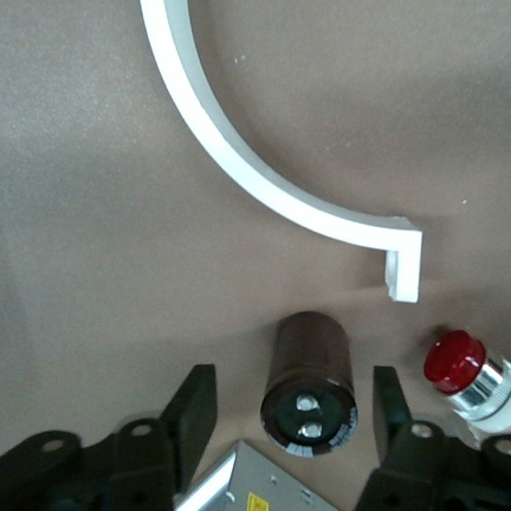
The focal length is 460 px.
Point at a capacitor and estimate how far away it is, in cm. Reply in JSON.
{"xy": [309, 409], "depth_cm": 13.5}
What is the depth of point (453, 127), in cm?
15.8
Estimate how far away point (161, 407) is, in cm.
19.0
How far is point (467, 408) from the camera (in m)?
0.161
